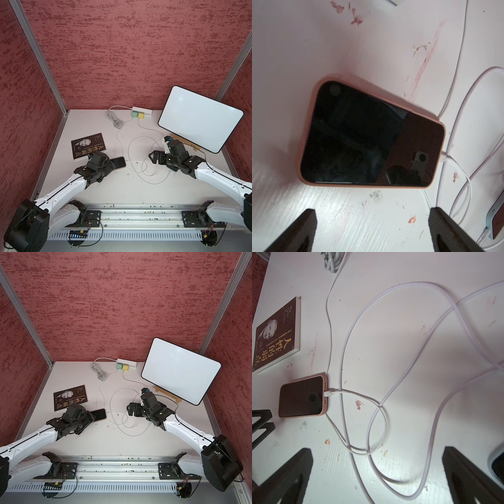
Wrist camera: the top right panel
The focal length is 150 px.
How much should the hand move up or down, in its own frame, to line up with the phone at (369, 137)? I need it in meters.
Answer:
Up: 0.025 m
Work out how far left or right the phone at (369, 137) is from the claw. I need it in meters.
Answer:
Left: 0.003 m
Along the approach direction, how far is the phone at (369, 137) past the fingertips? I need it in meters.
Answer:
Roughly 0.050 m
